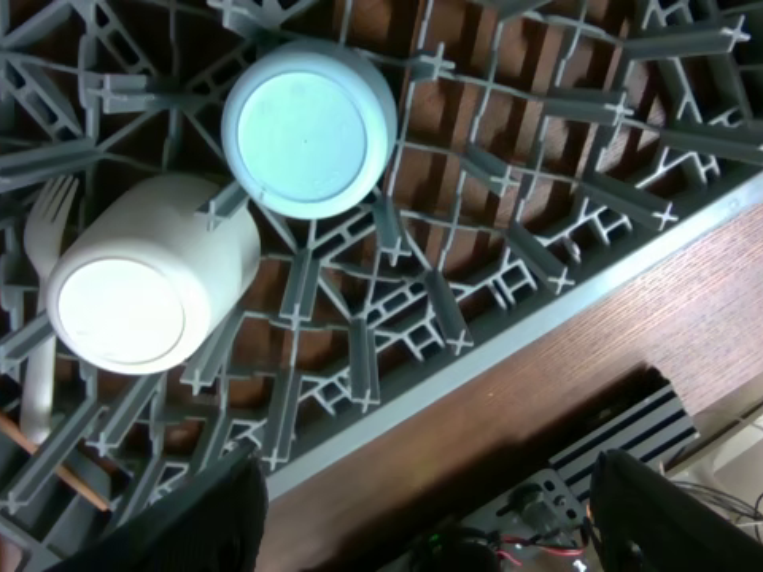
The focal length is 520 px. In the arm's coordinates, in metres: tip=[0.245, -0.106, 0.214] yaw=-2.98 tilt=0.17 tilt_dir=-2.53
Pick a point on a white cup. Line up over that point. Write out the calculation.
White cup: pixel (153, 275)
Going straight down, the gripper lands at: (384, 260)
Error right in the picture ≈ -0.086 m
Error up in the picture ≈ 0.003 m
Picture right, in the arm's axes = (cos(yaw), sin(yaw)) = (cos(-2.98), sin(-2.98)) = (-0.987, -0.161)
Picture up, in the arm's axes = (-sin(yaw), cos(yaw)) = (0.161, -0.987)
Move = error right × picture right + error up × picture up = -0.086 × (-0.987, -0.161) + 0.003 × (0.161, -0.987) = (0.085, 0.011) m
Target = tip + move = (0.245, -0.106) + (0.085, 0.011) = (0.330, -0.095) m
Distance to move = √(0.085² + 0.011²) = 0.086 m
Lined up before the move (within 0.02 m)? 0.086 ≥ 0.02, so no
